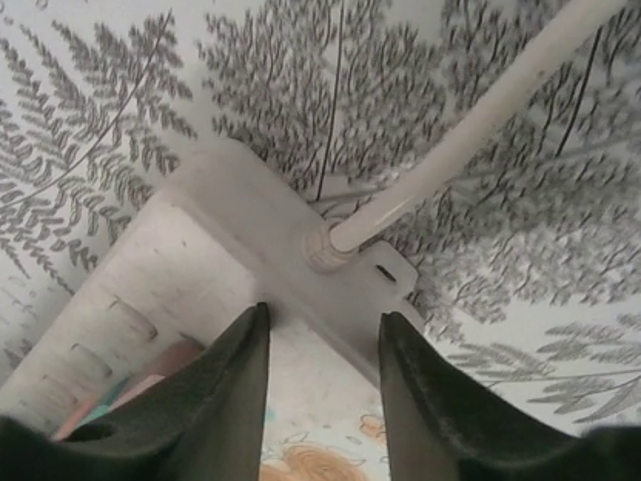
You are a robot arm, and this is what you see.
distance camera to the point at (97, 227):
8 inches
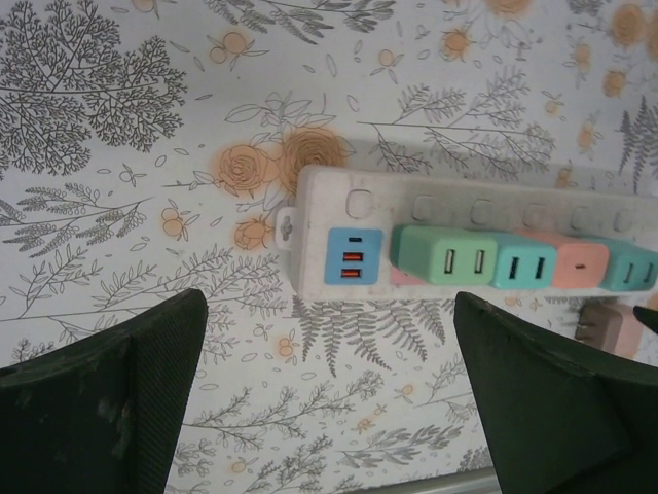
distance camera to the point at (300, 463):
12 inches
